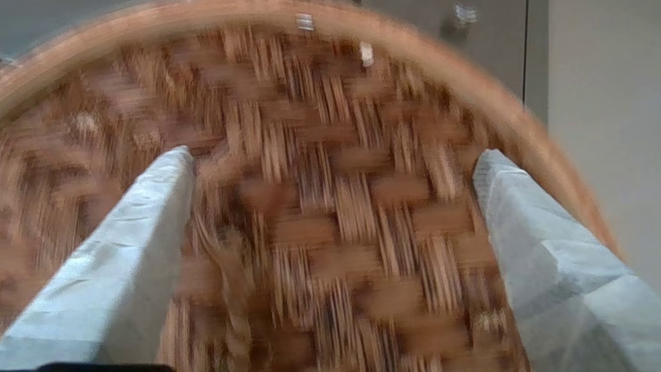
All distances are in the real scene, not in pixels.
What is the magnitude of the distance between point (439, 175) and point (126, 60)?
0.474 ft

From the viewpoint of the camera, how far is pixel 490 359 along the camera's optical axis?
0.457ft

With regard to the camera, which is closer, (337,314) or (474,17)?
(337,314)

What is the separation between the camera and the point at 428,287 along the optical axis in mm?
145

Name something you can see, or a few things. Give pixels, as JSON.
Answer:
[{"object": "weave", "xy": [324, 259]}]

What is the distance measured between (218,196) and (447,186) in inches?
3.36

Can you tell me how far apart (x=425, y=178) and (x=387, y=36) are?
0.071 meters

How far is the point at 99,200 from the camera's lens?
0.508ft

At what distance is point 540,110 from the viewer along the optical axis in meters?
0.393

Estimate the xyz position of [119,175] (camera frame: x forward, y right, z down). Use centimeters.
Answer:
(16.0, -8.4, -0.4)

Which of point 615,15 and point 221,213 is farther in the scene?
point 615,15

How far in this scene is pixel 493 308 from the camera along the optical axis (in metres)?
0.145

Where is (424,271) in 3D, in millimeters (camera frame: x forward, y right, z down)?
(147, 32, 29)

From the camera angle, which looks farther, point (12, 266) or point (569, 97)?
point (569, 97)

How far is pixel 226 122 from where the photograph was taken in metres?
0.166

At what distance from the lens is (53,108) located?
171 mm

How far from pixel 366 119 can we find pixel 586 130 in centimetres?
30.6

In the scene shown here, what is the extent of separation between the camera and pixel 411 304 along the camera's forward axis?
0.142 metres
